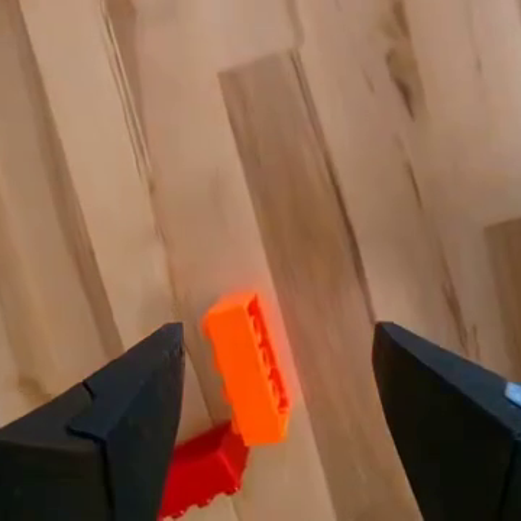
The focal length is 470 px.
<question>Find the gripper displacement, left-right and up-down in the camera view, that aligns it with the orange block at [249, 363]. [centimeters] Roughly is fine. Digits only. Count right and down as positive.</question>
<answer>(-1, 6)</answer>
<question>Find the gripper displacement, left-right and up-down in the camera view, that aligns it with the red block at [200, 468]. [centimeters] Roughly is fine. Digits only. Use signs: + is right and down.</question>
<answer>(-3, 11)</answer>
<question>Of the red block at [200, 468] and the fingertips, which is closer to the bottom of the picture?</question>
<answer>the red block at [200, 468]</answer>
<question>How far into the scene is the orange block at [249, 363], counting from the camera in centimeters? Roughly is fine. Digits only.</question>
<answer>21</answer>
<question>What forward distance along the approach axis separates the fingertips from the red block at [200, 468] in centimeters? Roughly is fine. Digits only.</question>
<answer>8</answer>
